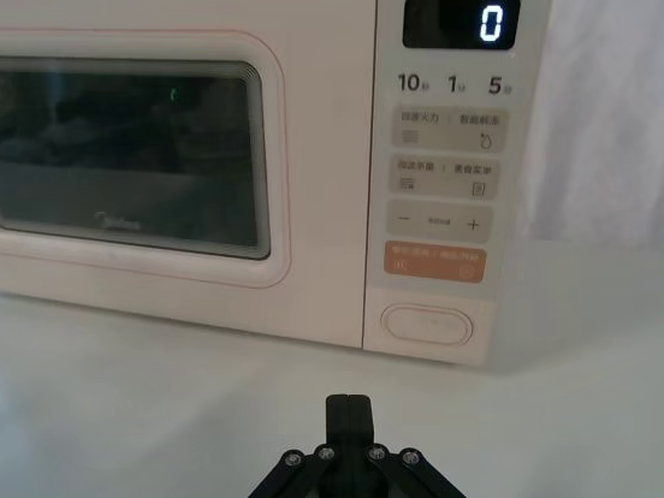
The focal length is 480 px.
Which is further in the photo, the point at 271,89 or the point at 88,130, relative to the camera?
the point at 88,130

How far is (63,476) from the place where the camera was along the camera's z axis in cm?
25.0

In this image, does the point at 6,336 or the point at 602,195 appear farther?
the point at 602,195

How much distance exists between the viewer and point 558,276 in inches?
17.10

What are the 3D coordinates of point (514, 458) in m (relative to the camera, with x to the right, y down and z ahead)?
(0.101, 0.117, 0.265)

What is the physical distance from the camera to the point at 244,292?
324mm

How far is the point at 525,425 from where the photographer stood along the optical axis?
28.6 cm

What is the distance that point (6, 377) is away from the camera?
312mm

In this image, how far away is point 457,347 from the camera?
0.30 m

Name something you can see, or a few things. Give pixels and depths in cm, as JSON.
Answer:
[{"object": "orange key", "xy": [434, 261], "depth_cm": 28.0}, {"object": "keypad display", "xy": [462, 22], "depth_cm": 22.0}]

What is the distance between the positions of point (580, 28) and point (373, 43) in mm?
357

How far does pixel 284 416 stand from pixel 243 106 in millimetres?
185

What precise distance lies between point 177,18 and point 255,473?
24.7 centimetres

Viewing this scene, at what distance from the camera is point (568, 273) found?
1.439 feet

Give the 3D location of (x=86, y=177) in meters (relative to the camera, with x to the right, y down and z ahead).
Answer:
(-0.166, -0.048, 0.315)

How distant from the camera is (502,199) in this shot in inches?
10.02

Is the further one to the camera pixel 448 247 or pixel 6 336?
pixel 6 336

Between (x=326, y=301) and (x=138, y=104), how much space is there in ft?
0.55
